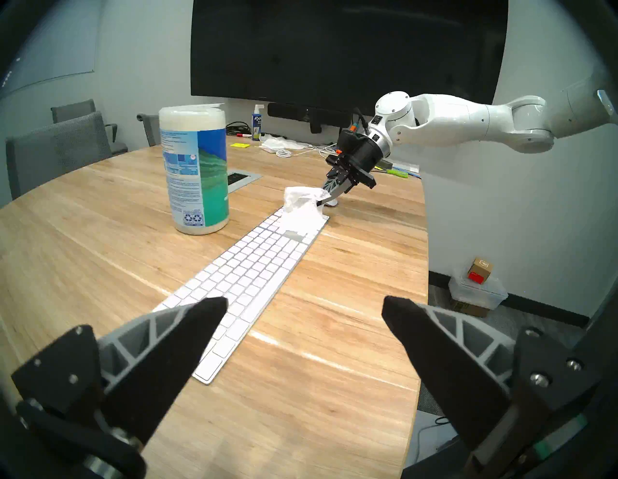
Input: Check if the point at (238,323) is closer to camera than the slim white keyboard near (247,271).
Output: Yes
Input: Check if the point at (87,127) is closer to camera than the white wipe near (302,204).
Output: No
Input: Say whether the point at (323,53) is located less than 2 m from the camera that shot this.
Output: Yes
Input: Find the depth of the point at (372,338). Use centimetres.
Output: Approx. 28.3 cm
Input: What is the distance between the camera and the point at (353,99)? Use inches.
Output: Approx. 43.4 in
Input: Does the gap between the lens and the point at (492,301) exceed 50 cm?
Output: Yes
